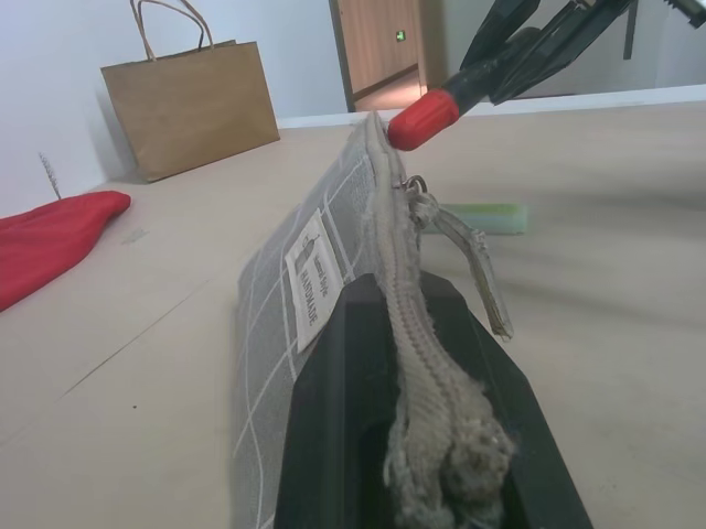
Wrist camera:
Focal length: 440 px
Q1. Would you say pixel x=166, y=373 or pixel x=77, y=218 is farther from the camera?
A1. pixel x=77, y=218

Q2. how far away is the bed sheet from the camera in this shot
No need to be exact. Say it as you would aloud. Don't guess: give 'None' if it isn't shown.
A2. None

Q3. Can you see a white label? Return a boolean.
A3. true

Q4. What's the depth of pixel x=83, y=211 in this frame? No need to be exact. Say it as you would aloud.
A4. four hundred fifty-seven millimetres

